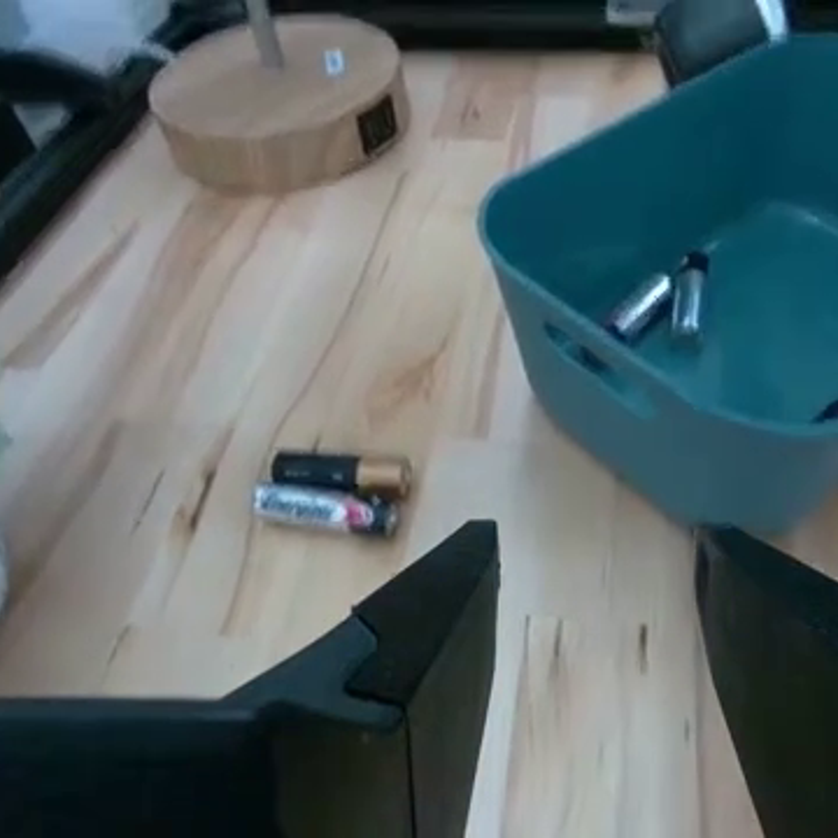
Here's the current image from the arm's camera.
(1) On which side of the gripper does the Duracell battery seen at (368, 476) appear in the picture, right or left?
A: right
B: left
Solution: B
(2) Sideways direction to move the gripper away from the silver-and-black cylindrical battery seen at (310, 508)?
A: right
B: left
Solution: A
